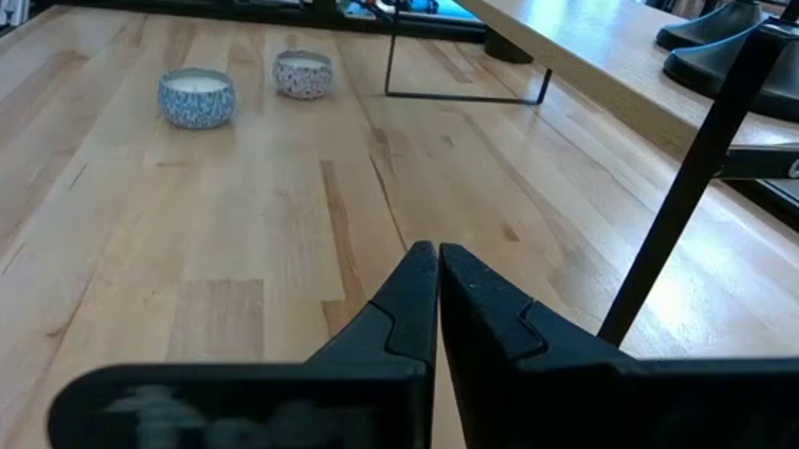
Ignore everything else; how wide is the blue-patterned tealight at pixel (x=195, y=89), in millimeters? roughly 58 mm
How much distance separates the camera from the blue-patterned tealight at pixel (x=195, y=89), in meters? roughly 0.380 m
